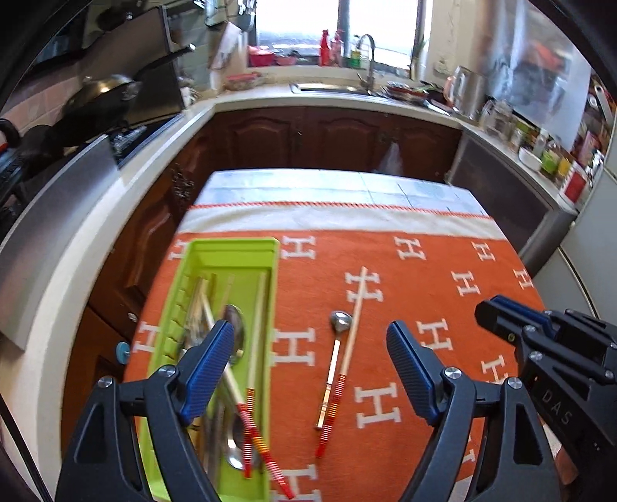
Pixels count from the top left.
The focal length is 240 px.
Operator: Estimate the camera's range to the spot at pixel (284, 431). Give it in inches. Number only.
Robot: 7
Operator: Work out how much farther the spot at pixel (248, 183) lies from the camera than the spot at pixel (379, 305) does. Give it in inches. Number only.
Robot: 7
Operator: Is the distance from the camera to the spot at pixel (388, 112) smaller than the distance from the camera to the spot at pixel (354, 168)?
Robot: yes
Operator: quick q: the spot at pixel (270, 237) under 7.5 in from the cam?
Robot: no
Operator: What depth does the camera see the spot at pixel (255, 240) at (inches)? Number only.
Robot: 11
